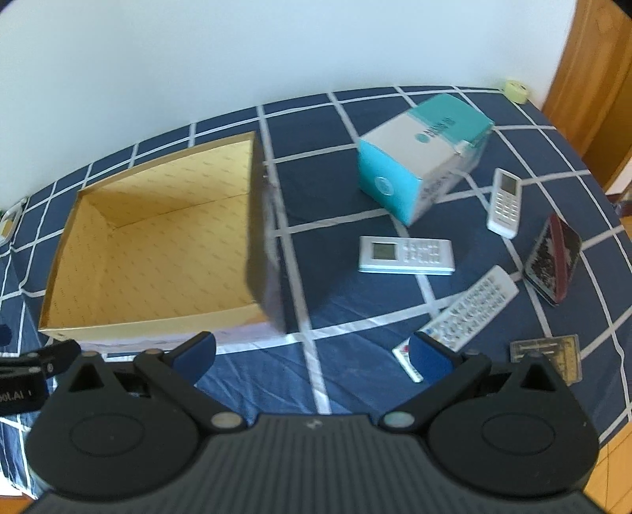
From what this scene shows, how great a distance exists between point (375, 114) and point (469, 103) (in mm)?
250

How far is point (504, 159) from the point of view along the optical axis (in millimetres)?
446

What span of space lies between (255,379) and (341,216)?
25.0 centimetres

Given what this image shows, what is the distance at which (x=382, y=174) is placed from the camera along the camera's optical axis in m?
0.360

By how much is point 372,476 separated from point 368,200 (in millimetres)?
415

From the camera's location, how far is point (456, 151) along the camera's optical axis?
332mm

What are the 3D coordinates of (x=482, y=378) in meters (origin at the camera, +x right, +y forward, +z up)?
(0.052, 0.074, -0.035)

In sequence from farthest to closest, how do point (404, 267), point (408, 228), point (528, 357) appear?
point (408, 228)
point (404, 267)
point (528, 357)

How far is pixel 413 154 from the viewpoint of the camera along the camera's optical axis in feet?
1.078

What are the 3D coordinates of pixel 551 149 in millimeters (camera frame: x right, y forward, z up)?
(539, 459, 262)

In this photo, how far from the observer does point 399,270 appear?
14.18 inches

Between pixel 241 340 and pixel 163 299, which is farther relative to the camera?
pixel 163 299

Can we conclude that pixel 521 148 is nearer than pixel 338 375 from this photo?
No

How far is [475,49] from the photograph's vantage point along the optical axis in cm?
47.6

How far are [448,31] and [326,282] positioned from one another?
616mm

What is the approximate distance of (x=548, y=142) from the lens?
1.538ft

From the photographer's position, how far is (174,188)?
417 mm

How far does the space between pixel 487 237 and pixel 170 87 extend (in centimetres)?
66.7

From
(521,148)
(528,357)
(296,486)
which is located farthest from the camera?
(521,148)

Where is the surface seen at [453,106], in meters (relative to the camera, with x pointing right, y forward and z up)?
(0.219, 0.370, 0.246)

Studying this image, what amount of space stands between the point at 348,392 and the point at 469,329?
15.7 centimetres

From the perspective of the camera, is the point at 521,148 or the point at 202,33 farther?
the point at 521,148

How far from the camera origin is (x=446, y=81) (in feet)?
1.852
